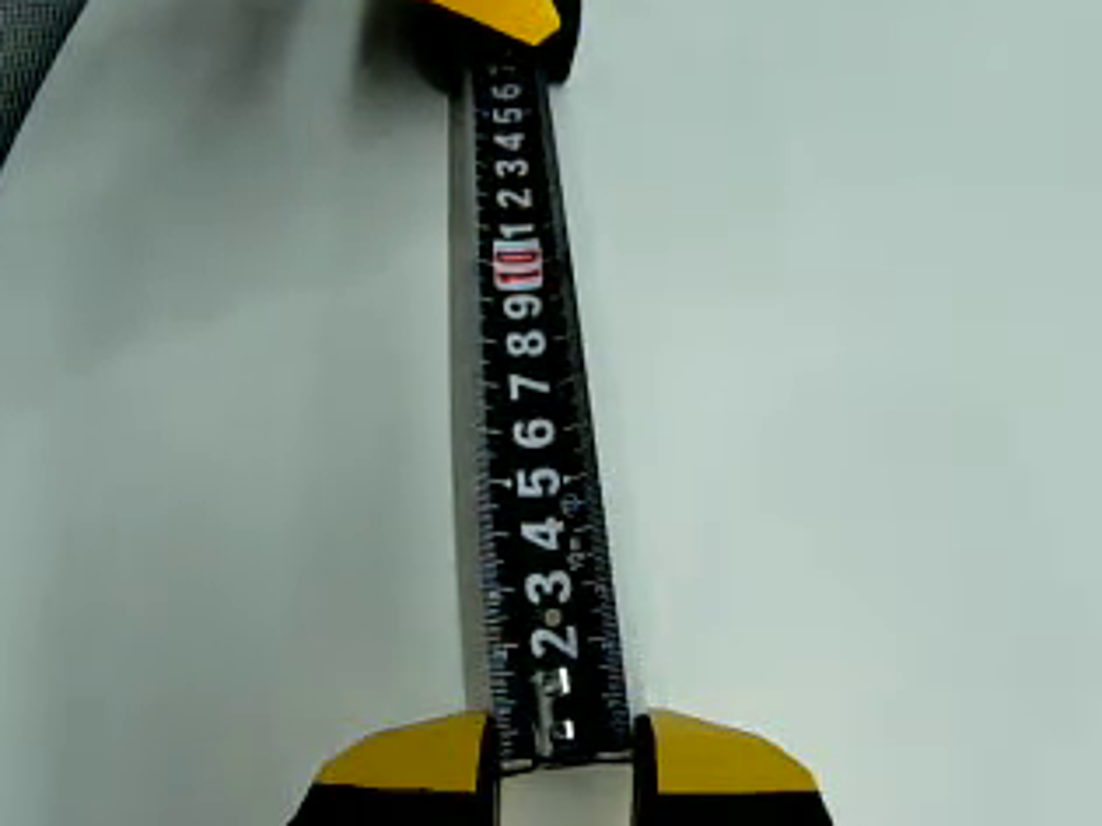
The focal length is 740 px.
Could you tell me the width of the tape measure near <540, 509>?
Something like 0.023 m.

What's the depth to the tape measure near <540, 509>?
Depth: 0.127 m.

